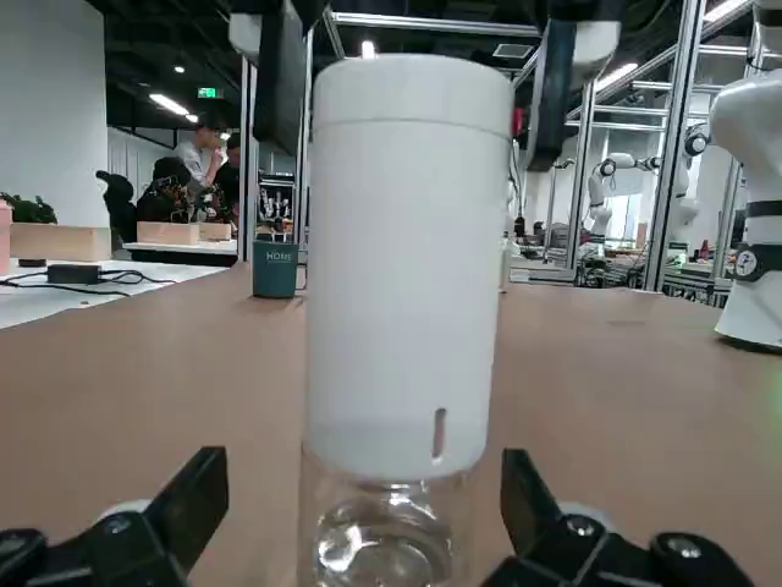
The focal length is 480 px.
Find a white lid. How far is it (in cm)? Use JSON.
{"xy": [433, 88], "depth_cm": 11.2}
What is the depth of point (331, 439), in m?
0.13
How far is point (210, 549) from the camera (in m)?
0.20
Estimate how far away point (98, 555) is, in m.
0.09
